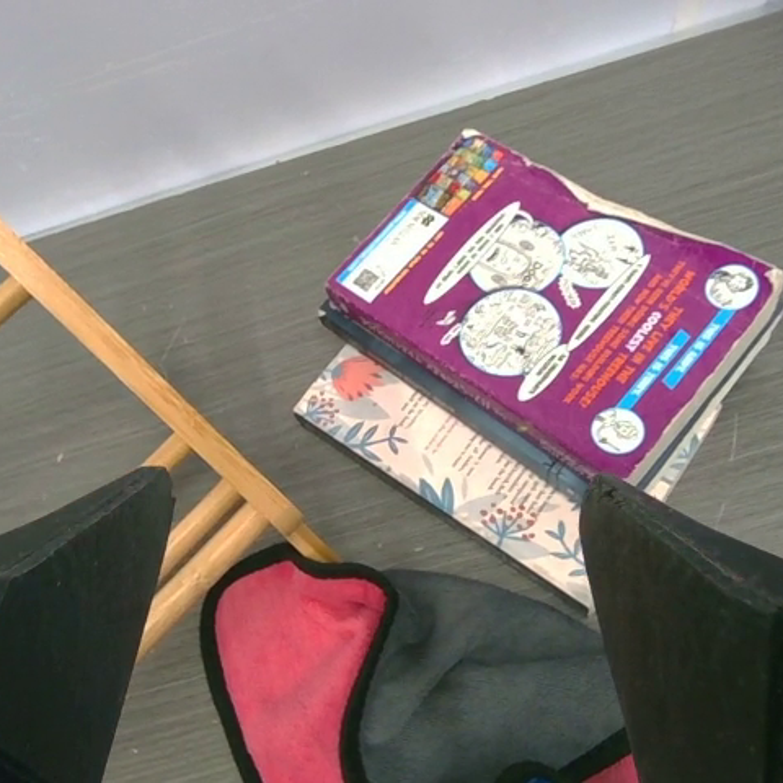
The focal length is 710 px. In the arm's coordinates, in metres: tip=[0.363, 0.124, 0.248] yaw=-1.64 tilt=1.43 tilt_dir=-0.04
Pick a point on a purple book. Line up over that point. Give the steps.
Purple book: pixel (578, 314)
Going straight down, the gripper lands at: (482, 672)
Offset right in the image ~ 0.066 m
Offset up in the image ~ 0.157 m
Image right, in the arm's axes = (cos(yaw), sin(yaw)) = (cos(-1.64), sin(-1.64)) = (-0.069, -0.998)
Image up, in the arm's axes = (-sin(yaw), cos(yaw)) = (0.998, -0.069)
Move = offset right * image right + offset up * image up = 0.066 * (-0.069, -0.998) + 0.157 * (0.998, -0.069) = (0.152, -0.077) m
Goal = tip + move = (0.363, 0.124) + (0.152, -0.077) = (0.515, 0.047) m
Distance to move = sqrt(0.152**2 + (-0.077)**2) = 0.170 m
Lined up already (within 0.02 m)? 0.170 >= 0.02, so no
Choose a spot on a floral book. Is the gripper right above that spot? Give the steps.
Floral book: pixel (361, 408)
Going straight down, the gripper lands at: (482, 672)
Offset right in the image ~ -0.056 m
Offset up in the image ~ 0.143 m
Image right, in the arm's axes = (cos(yaw), sin(yaw)) = (cos(-1.64), sin(-1.64)) = (-0.069, -0.998)
Image up, in the arm's axes = (-sin(yaw), cos(yaw)) = (0.998, -0.069)
Move = offset right * image right + offset up * image up = -0.056 * (-0.069, -0.998) + 0.143 * (0.998, -0.069) = (0.147, 0.046) m
Goal = tip + move = (0.363, 0.124) + (0.147, 0.046) = (0.510, 0.170) m
Distance to move = sqrt(0.147**2 + 0.046**2) = 0.154 m
Lined up (within 0.02 m)? 0.154 >= 0.02, so no
